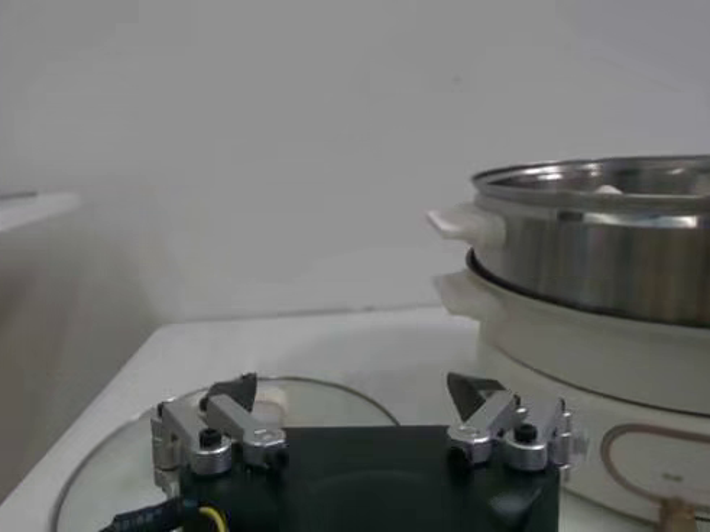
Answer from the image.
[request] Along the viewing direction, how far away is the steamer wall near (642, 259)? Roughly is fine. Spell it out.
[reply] Twenty-seven centimetres
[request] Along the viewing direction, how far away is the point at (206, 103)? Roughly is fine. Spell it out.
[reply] Sixty-three centimetres
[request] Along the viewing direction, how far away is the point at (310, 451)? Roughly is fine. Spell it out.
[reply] Sixteen centimetres
